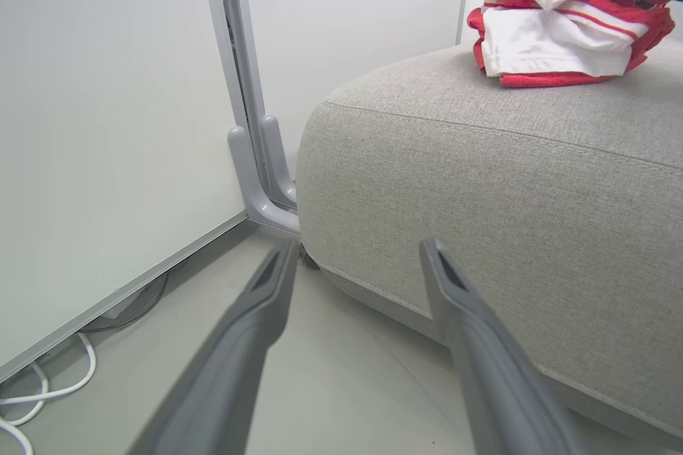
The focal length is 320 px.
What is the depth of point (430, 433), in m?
0.391
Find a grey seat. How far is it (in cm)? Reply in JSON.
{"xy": [596, 191], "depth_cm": 23.3}
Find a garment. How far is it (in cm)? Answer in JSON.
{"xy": [573, 44], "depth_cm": 27.8}
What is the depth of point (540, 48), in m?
0.285
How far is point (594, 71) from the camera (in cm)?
28.0
